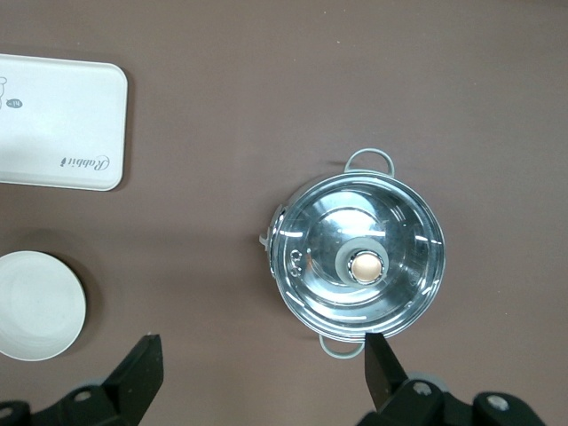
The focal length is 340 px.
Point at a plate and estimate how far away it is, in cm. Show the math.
Pixel: (35, 304)
Opposite edges: (43, 253), (43, 359)
Span in pixels = 359 − 253 = 106 px
Physical span ≈ 19.1 cm
Distance = focal length × physical span ÷ span in pixels = 340 × 19.1 ÷ 106 = 61.3 cm
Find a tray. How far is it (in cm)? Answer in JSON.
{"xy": [53, 124], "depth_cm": 60.1}
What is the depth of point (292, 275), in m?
0.49
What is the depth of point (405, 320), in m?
0.49
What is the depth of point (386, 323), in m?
0.50
